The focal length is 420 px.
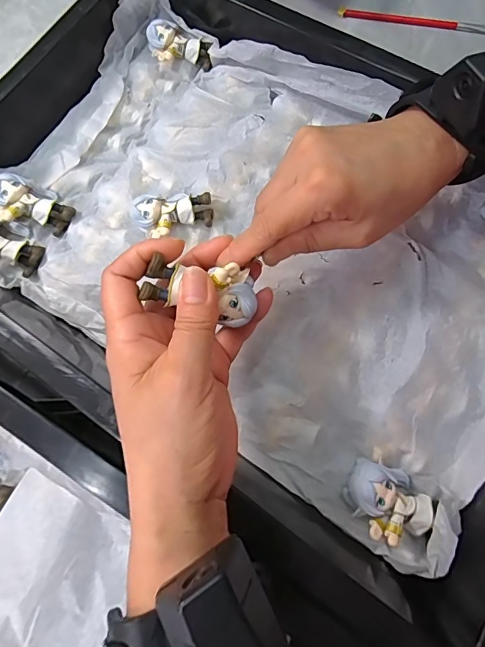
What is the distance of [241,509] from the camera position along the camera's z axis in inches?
9.73

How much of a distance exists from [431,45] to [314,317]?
30.2 cm

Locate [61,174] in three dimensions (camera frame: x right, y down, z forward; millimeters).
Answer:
(-152, -128, 346)

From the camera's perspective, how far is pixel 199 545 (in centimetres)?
19.8

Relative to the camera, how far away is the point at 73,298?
330 mm

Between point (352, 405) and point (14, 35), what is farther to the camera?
point (14, 35)

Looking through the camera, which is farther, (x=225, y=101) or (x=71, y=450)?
(x=225, y=101)

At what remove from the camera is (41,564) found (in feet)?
0.94

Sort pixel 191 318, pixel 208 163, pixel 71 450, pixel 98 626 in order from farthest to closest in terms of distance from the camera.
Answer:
pixel 208 163, pixel 98 626, pixel 71 450, pixel 191 318

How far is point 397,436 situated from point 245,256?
165 millimetres

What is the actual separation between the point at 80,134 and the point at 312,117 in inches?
7.82

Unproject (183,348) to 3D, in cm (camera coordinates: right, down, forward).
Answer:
(-2.6, 0.8, 20.0)

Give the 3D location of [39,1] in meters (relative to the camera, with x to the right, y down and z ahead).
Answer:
(-0.227, -0.357, 0.414)

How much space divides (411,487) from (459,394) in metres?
0.07

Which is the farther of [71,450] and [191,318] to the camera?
[71,450]

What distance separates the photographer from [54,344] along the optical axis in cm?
32.7

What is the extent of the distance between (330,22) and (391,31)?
64 millimetres

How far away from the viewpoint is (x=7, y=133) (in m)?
0.35

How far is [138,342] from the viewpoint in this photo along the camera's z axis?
207mm

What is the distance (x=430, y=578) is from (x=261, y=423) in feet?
0.42

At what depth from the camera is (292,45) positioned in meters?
0.30

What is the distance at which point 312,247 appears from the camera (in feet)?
0.76

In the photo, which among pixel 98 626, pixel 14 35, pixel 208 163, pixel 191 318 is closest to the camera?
pixel 191 318
